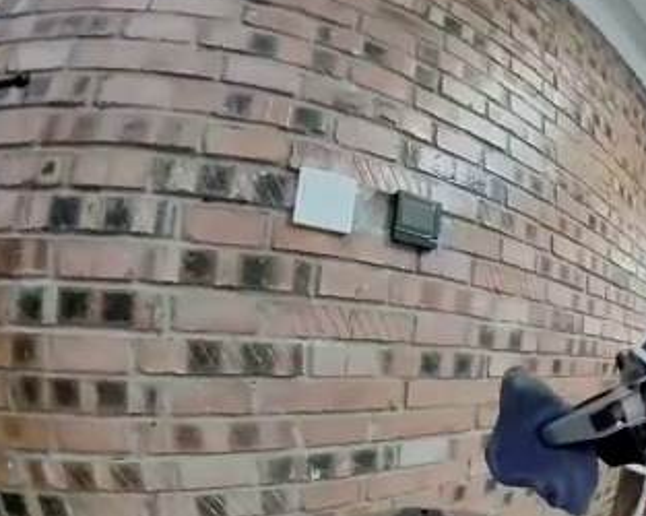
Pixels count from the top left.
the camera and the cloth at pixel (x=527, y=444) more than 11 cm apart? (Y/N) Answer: Y.
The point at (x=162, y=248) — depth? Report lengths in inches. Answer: About 17.1 in.
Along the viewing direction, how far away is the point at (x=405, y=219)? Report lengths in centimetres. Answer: About 51.8 cm.
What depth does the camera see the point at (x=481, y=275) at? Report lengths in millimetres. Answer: About 563 mm.
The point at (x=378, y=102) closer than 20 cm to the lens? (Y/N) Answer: N.
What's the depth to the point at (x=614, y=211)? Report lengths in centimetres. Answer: About 74.4 cm.
